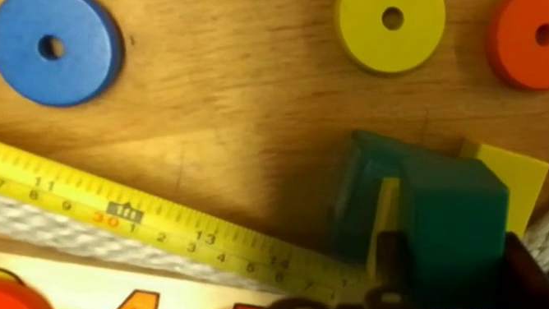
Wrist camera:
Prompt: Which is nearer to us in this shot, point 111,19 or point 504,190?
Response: Point 504,190, I think.

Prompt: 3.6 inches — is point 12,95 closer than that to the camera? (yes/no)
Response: no

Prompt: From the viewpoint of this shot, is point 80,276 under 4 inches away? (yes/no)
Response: no

